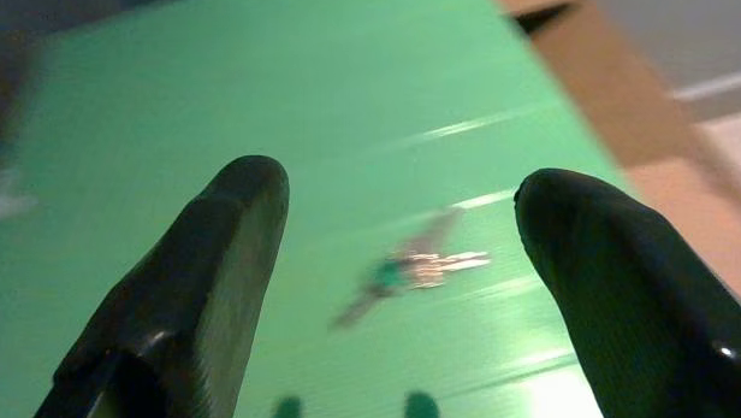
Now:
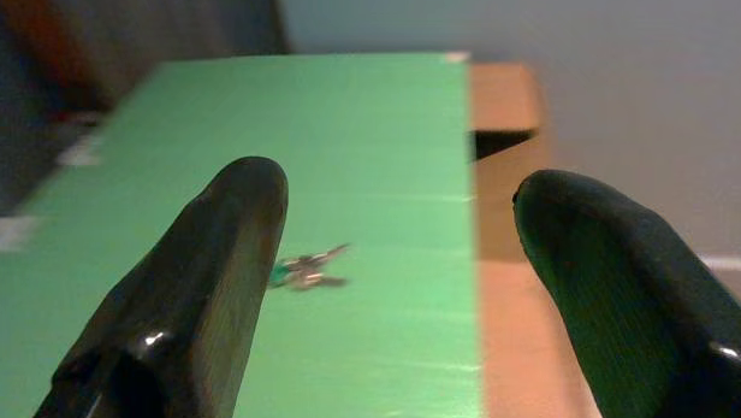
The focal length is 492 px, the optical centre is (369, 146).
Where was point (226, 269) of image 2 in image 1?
on the gripper
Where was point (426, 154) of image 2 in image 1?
[478, 65]
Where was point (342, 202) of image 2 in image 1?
[411, 160]
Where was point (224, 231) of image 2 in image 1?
on the gripper
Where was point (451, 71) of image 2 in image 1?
out of view
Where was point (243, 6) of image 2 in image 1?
out of view
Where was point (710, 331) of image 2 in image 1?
on the gripper
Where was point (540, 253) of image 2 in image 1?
on the gripper
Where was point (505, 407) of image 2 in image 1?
out of view
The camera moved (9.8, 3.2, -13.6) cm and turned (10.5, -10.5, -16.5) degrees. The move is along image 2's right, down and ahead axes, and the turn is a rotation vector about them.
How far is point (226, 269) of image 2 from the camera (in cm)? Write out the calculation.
In image 1: it moves with the camera, so can't triangulate
Estimated depth ≈ 6.7 cm
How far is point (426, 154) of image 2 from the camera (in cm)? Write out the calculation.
In image 1: (478, 65)
Lens distortion: small
Without the rotation = (478, 65) rotated by (-10.5, 10.5, 16.5) degrees = (582, 202)
Parallax in x = 582 - 426 = 156 px
Pixels from centre = 582 - 369 = 213 px
Depth = (focal length · move right - pixels from centre · move ahead) / parallax = (492 · 9.8 - 213 · (-13.6)) / 156 = (4821.6 - (-2896.8)) / 156 = 7718.4 / 156 = 49.5 cm
